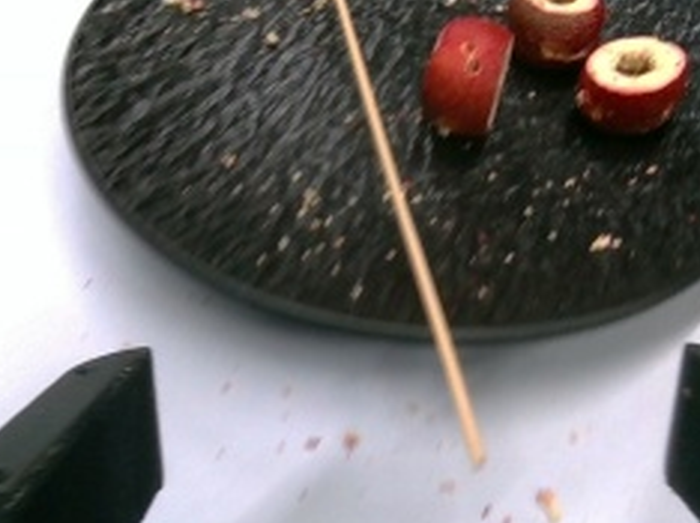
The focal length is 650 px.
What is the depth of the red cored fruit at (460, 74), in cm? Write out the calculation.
Actual size ≈ 2.1 cm
Edge pixels: (426, 65), (501, 85)
Apparent size = √((501 − 426)² + (85 − 65)²) = 78 px
Distance from the camera = focal length × actual size ÷ apparent size = 650 × 2.1 ÷ 78 = 17.5 cm
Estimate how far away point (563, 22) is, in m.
0.20
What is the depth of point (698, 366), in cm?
9.1
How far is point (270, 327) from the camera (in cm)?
16.6
